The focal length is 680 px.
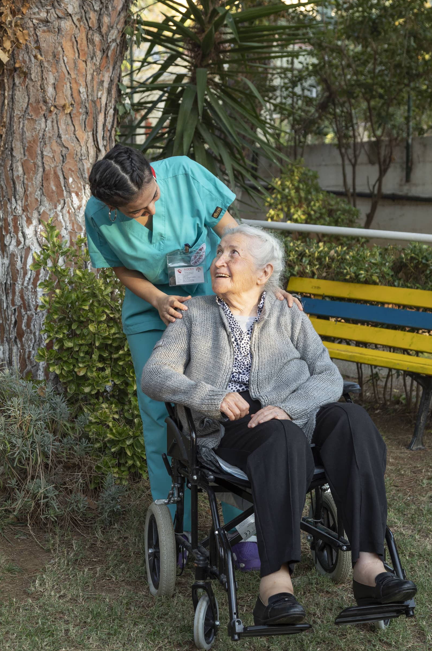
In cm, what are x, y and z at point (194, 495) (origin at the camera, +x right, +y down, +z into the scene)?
(-8, 59, 237)

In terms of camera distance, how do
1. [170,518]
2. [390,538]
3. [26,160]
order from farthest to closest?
[26,160] > [170,518] > [390,538]

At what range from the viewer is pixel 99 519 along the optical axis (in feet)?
10.5

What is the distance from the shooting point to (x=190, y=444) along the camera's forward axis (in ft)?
7.46

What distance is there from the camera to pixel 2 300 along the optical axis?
150 inches

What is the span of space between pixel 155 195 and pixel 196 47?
2.96 metres

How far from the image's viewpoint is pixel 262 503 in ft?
6.82

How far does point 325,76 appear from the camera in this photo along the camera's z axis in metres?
8.68

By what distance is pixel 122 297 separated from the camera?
352cm

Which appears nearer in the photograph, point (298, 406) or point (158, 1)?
point (298, 406)

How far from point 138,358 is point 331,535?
107 centimetres

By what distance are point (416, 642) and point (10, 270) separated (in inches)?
108

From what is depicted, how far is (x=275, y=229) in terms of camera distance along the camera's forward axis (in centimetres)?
565

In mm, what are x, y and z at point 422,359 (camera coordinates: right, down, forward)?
(1223, 202, 4030)

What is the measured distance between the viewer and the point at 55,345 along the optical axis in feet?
10.9

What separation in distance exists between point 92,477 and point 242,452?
48.6 inches

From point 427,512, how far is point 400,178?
6534 millimetres

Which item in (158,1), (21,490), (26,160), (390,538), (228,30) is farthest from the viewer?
(228,30)

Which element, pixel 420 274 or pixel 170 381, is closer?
pixel 170 381

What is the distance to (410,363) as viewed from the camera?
12.9 ft

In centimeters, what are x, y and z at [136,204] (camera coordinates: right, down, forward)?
(-30, -46, 255)

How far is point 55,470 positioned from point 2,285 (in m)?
1.17

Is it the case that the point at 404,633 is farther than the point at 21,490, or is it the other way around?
the point at 21,490
